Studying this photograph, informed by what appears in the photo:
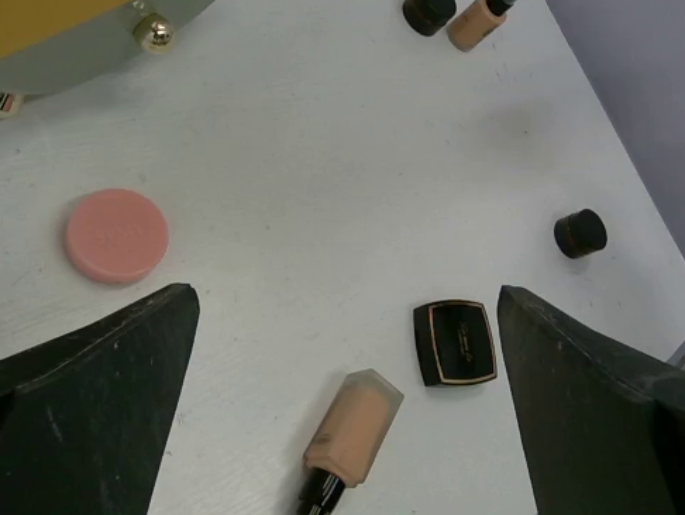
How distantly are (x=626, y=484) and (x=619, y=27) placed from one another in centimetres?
80.4

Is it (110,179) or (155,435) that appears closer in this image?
(155,435)

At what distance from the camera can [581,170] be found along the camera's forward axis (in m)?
0.63

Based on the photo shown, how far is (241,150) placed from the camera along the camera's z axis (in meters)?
0.40

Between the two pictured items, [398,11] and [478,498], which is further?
[398,11]

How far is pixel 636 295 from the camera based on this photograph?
613 millimetres

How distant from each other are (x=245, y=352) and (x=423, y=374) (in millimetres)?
142

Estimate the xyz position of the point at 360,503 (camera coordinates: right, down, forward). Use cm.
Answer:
(1.2, 16.1, 36.9)

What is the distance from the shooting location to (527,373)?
12.2 cm

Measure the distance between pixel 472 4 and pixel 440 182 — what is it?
0.20 metres

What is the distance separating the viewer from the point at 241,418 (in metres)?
0.35

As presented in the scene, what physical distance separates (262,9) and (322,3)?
66 mm

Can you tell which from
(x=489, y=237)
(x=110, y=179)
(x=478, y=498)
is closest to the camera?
(x=110, y=179)

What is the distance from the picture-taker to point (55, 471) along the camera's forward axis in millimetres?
88

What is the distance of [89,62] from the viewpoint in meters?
0.32

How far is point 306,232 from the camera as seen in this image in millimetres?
411

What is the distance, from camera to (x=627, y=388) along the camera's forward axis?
7.8 cm

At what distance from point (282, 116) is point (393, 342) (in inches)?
7.64

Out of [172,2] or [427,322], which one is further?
[427,322]

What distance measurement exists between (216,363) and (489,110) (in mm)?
393

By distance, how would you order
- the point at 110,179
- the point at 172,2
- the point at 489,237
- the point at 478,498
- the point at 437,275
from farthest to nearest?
the point at 489,237, the point at 437,275, the point at 478,498, the point at 110,179, the point at 172,2

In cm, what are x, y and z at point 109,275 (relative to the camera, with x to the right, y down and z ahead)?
(-13.1, 1.0, 31.7)

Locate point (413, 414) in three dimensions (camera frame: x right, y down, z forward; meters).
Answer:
(0.053, 0.115, 0.411)
